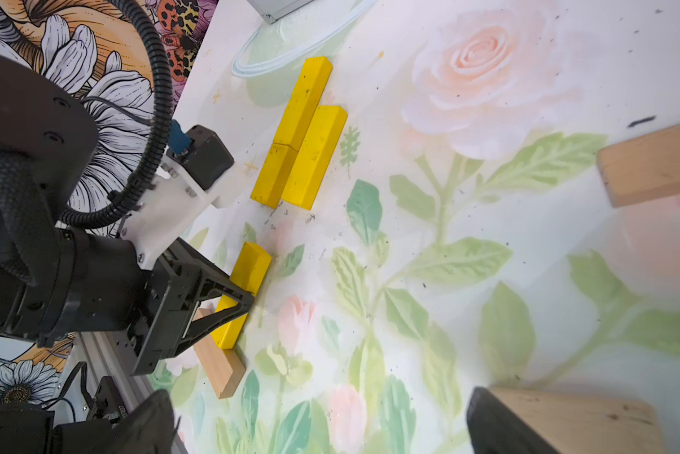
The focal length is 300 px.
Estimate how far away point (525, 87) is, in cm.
18.9
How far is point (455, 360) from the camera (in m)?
0.173
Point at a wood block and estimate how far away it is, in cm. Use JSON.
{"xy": [660, 163], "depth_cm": 13.4}
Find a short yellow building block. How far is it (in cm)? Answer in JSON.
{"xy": [307, 92], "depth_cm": 30.2}
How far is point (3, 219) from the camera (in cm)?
11.7
